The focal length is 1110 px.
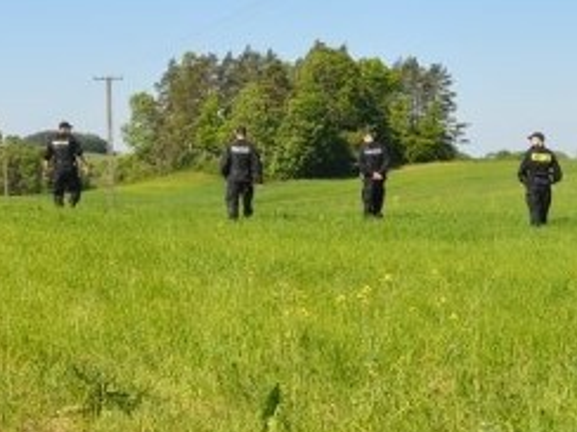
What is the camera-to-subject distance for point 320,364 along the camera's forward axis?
25.9 ft

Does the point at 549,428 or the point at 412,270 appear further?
the point at 412,270

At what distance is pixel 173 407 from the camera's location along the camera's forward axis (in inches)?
272

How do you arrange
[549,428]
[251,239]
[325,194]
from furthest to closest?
1. [325,194]
2. [251,239]
3. [549,428]

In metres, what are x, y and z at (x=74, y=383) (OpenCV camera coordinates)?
(-1.42, 1.12, 7.24)

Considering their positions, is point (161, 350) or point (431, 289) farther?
point (431, 289)

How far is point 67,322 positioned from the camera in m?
9.08

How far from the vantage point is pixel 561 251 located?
1769 centimetres

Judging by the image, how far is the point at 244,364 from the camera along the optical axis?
25.7ft

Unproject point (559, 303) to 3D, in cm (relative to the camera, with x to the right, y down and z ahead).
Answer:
(272, 89, 1154)

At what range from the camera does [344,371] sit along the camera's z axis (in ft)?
25.8

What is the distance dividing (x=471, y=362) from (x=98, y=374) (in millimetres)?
2596

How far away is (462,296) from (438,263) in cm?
341

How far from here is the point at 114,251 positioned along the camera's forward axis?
14199mm

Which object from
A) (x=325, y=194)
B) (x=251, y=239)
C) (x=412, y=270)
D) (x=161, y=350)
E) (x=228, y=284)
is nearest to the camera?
(x=161, y=350)

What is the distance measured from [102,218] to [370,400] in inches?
631

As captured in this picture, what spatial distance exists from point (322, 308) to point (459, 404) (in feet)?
12.5

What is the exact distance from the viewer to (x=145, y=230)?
18865mm

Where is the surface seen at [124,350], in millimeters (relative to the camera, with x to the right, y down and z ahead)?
(-1258, 1032, 8379)

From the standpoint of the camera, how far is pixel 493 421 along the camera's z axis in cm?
583

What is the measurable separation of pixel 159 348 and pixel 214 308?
1.55m

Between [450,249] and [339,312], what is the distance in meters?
7.66

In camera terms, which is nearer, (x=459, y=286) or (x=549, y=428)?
(x=549, y=428)
